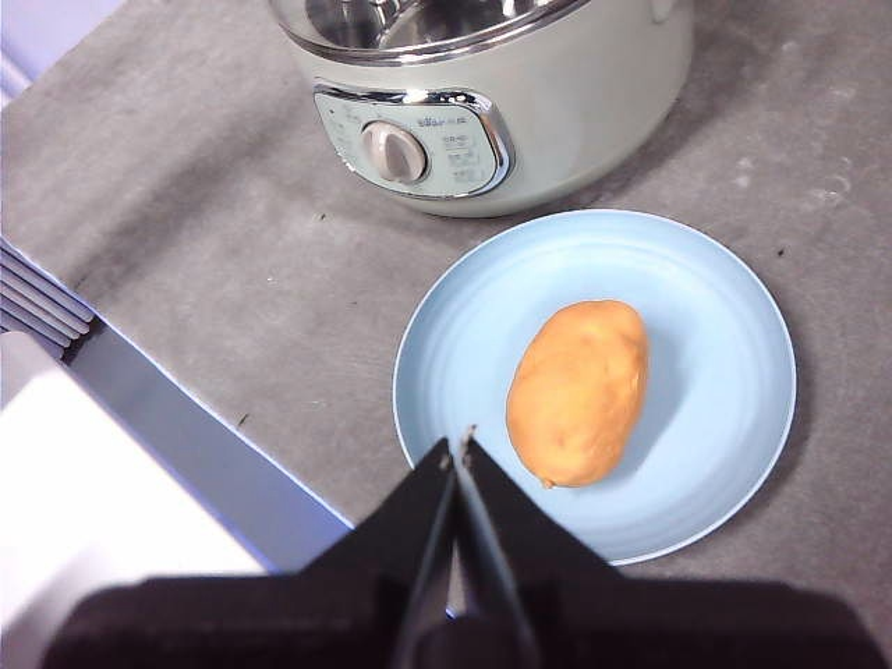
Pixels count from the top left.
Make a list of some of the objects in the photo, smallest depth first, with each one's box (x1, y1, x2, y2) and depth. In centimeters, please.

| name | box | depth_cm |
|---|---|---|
| light blue plate | [393, 210, 796, 564] | 30.8 |
| white electric cooker | [270, 0, 693, 216] | 31.9 |

